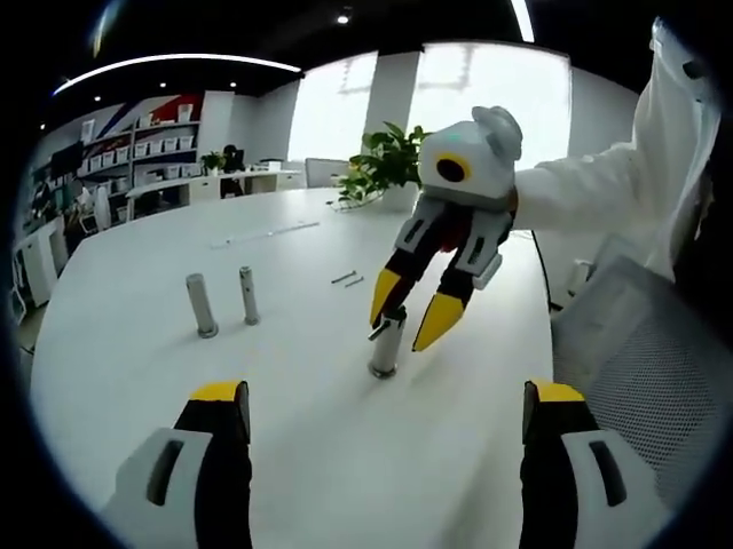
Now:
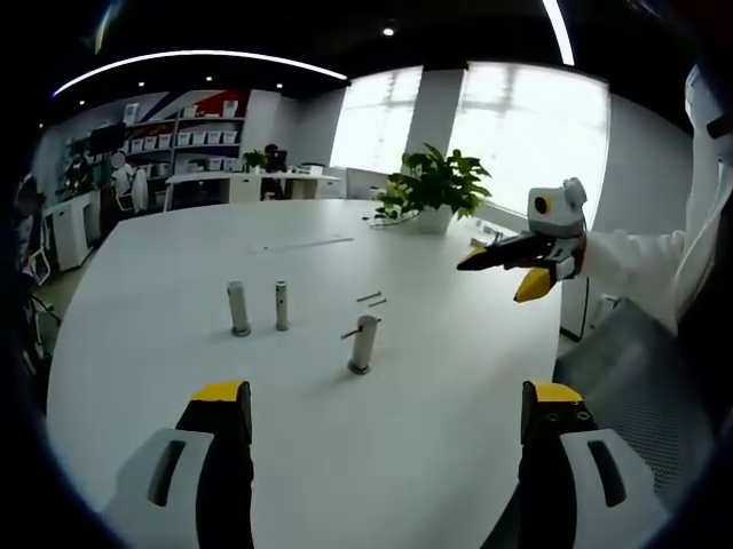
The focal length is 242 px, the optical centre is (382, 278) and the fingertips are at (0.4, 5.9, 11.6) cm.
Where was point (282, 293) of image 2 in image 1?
[247, 280]
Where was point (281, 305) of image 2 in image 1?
[248, 295]
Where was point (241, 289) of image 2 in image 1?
[202, 282]
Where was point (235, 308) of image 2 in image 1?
[197, 304]
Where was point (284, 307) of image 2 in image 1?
[251, 296]
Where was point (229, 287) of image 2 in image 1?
[188, 281]
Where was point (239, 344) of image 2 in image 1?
[208, 345]
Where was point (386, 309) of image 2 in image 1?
[364, 287]
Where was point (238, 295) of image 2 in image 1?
[200, 290]
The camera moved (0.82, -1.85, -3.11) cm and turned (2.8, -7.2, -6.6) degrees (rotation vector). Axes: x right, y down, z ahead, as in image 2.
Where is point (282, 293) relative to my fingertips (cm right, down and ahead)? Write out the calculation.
Match in image 1: (247, 280)
Lens distortion: too large to triangulate
Depth ≈ 26.1 cm
Right of the camera ≈ -11.5 cm
Down from the camera ≈ 1.7 cm
From the fingertips = (right, down, depth) − fingertips = (-11.5, 1.7, 26.1) − (0.4, 5.9, 11.6) = (-11.9, -4.2, 14.5) cm
Would closing now pinch that exact spot? no
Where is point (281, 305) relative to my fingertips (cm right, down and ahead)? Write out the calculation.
Match in image 1: (248, 295)
Lens distortion: too large to triangulate
Depth ≈ 26.7 cm
Right of the camera ≈ -11.9 cm
Down from the camera ≈ 3.2 cm
From the fingertips = (right, down, depth) − fingertips = (-11.9, 3.2, 26.7) − (0.4, 5.9, 11.6) = (-12.3, -2.7, 15.1) cm
Would closing now pinch that exact spot? no
